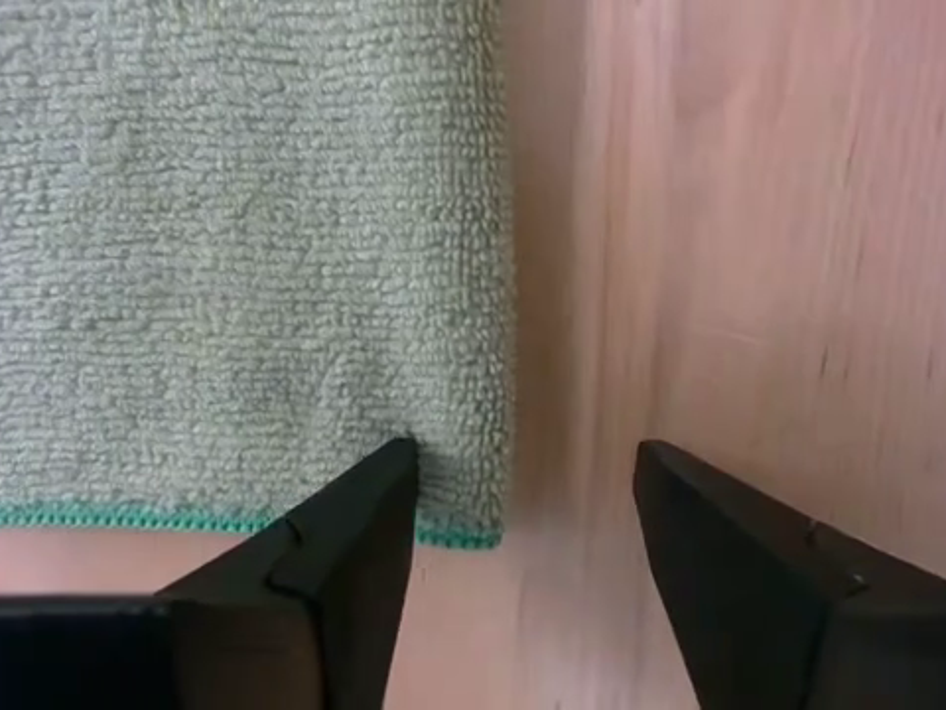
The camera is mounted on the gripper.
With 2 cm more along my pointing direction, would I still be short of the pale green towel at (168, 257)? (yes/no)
no
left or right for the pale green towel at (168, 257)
left
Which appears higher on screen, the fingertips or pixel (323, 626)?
the fingertips
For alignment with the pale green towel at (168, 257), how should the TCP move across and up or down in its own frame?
left by 6.2 cm / up by 3.5 cm
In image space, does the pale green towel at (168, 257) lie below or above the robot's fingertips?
above
